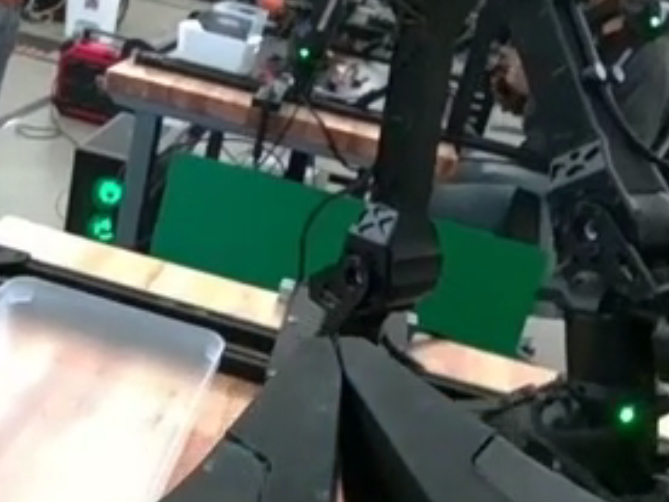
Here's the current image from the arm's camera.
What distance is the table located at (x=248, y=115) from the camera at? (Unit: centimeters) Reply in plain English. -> Roughly 167.6 centimeters from the viewpoint.
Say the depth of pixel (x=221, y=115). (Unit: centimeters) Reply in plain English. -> Depth: 167.0 centimeters.
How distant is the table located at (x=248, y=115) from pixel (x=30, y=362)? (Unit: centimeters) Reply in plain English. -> Just about 110.6 centimeters.
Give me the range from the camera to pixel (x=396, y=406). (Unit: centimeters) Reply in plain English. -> About 8.3 centimeters.
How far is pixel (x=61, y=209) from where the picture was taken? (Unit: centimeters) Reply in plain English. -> The depth is 296.5 centimeters.
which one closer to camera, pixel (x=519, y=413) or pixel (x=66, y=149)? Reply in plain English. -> pixel (x=519, y=413)
